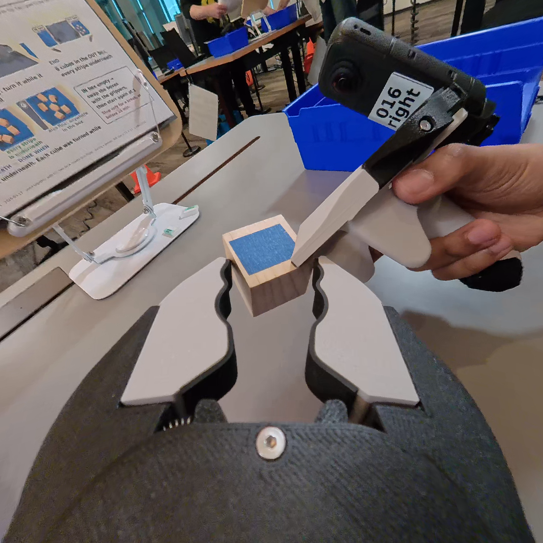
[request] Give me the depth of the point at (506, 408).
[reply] 155 millimetres
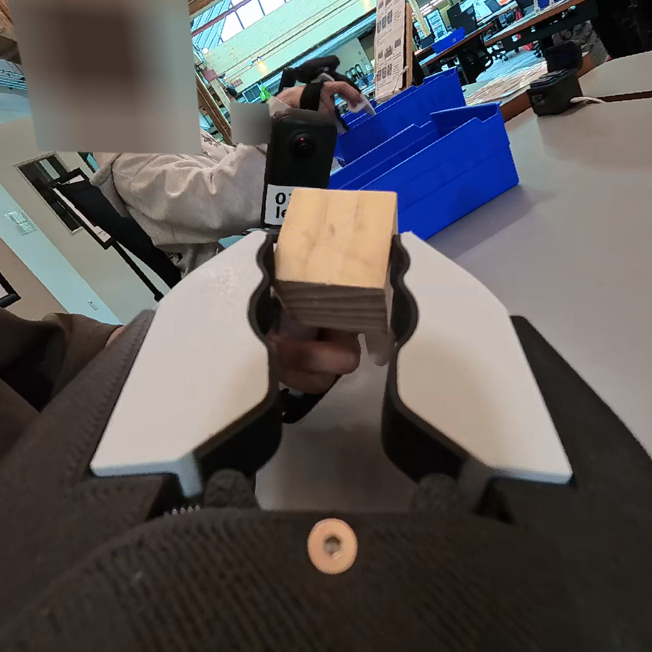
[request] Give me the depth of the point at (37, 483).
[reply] 66 millimetres
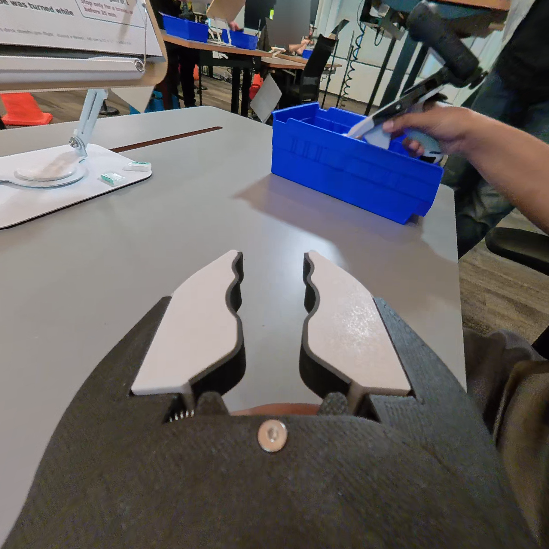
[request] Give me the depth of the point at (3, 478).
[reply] 133 millimetres
